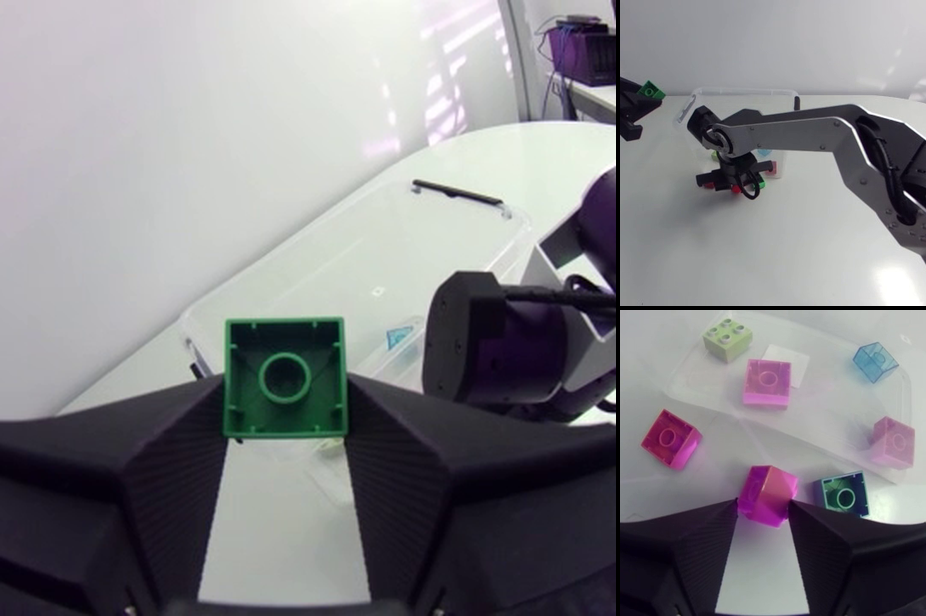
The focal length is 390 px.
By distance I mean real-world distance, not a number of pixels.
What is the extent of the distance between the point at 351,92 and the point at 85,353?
740 mm

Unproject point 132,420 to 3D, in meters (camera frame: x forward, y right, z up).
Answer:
(0.061, -0.030, -0.020)

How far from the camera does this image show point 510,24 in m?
0.687

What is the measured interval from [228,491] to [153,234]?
0.418 metres

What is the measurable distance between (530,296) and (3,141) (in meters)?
0.616

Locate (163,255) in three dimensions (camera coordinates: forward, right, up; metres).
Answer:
(0.616, -0.243, 0.086)

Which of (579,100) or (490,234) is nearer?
(490,234)

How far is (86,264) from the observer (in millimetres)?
536

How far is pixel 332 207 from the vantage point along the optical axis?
2.597 feet

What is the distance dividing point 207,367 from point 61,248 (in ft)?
1.272

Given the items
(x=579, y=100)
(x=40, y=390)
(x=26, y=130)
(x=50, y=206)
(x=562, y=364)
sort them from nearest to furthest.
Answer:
(x=562, y=364) → (x=26, y=130) → (x=50, y=206) → (x=40, y=390) → (x=579, y=100)

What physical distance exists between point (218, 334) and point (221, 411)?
258mm

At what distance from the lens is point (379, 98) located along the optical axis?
790 mm

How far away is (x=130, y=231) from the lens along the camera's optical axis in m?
0.565

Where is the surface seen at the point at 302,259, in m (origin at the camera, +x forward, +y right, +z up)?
(0.375, -0.006, 0.047)

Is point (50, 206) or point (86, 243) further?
point (86, 243)

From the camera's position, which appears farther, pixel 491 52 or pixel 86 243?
pixel 491 52

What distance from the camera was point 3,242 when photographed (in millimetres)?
436

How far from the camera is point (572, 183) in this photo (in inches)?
22.93

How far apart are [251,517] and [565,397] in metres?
0.313

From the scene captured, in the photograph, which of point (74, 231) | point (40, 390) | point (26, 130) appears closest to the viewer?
point (26, 130)

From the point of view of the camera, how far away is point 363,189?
2.665ft

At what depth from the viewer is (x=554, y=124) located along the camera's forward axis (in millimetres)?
785
